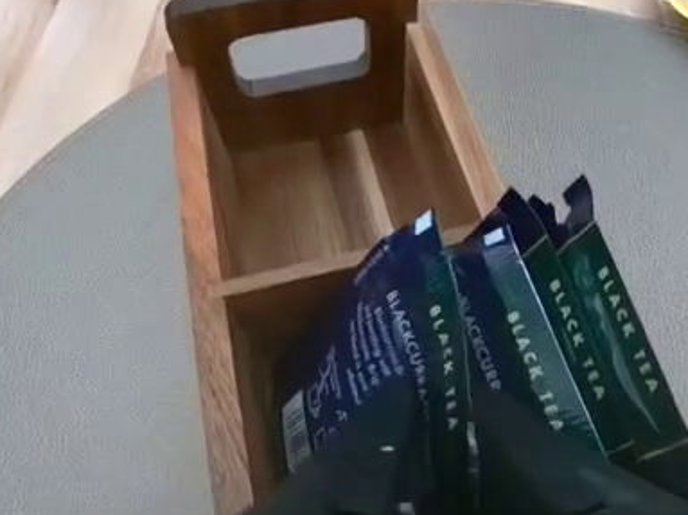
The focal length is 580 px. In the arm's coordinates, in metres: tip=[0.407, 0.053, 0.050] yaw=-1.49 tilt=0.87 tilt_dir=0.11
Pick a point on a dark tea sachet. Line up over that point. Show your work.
Dark tea sachet: pixel (383, 361)
Where the gripper would land: (437, 401)
Offset right in the image ≈ -0.010 m
Offset up in the image ≈ 0.006 m
Image right, in the arm's axes = (cos(yaw), sin(yaw)) = (cos(-1.49), sin(-1.49)) = (0.081, -0.997)
Image up, in the arm's axes = (-sin(yaw), cos(yaw)) = (0.997, 0.081)
Move = offset right * image right + offset up * image up = -0.010 * (0.081, -0.997) + 0.006 * (0.997, 0.081) = (0.005, 0.010) m
Goal = tip + move = (0.407, 0.053) + (0.005, 0.010) = (0.412, 0.063) m
Distance to move = sqrt(0.005^2 + 0.010^2) = 0.011 m
Already lined up (within 0.02 m)? 0.011 < 0.02, so yes
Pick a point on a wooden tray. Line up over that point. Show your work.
Wooden tray: pixel (211, 219)
Where the gripper would land: (437, 401)
Offset right in the image ≈ -0.052 m
Offset up in the image ≈ 0.048 m
Image right, in the arm's axes = (cos(yaw), sin(yaw)) = (cos(-1.49), sin(-1.49)) = (0.081, -0.997)
Image up, in the arm's axes = (-sin(yaw), cos(yaw)) = (0.997, 0.081)
Move = offset right * image right + offset up * image up = -0.052 * (0.081, -0.997) + 0.048 * (0.997, 0.081) = (0.044, 0.056) m
Goal = tip + move = (0.407, 0.053) + (0.044, 0.056) = (0.451, 0.109) m
Distance to move = sqrt(0.044^2 + 0.056^2) = 0.071 m
Already lined up (within 0.02 m)? 0.071 >= 0.02, so no
